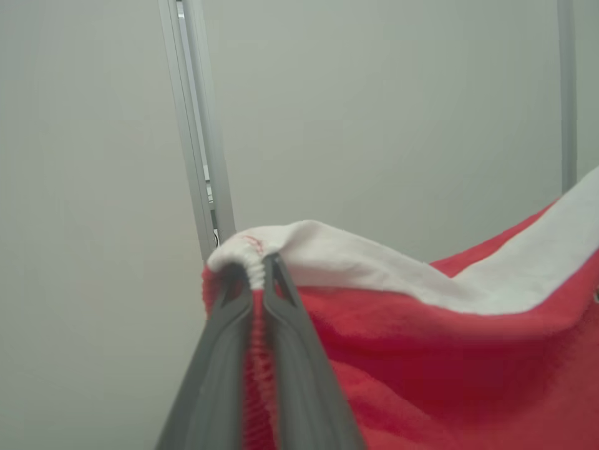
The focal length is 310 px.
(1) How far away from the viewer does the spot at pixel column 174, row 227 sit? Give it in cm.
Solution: 54.5 cm
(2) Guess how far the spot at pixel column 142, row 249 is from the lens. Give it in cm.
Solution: 52.2 cm
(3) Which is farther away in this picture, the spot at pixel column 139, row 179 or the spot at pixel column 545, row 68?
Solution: The spot at pixel column 545, row 68
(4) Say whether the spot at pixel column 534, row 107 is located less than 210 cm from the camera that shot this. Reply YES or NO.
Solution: YES
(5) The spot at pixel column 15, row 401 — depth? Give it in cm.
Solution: 44.5 cm
